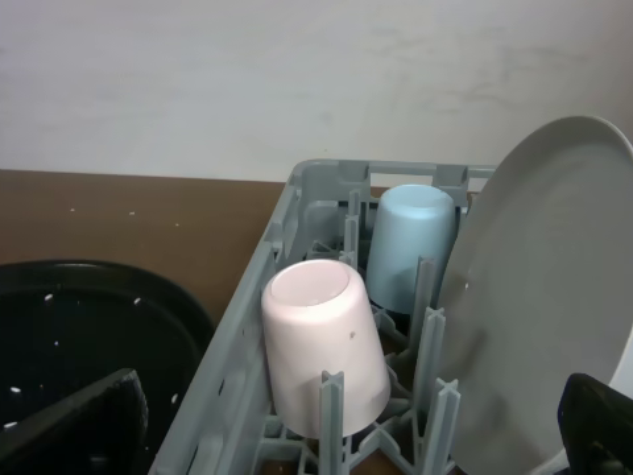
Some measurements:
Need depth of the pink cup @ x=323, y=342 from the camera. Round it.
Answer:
22 centimeters
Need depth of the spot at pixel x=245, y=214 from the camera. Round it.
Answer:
55 centimeters
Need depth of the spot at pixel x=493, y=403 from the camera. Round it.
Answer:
23 centimeters
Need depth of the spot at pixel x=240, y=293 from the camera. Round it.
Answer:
24 centimeters
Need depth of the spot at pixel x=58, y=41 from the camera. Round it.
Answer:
59 centimeters
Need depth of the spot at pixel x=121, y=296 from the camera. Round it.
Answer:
40 centimeters
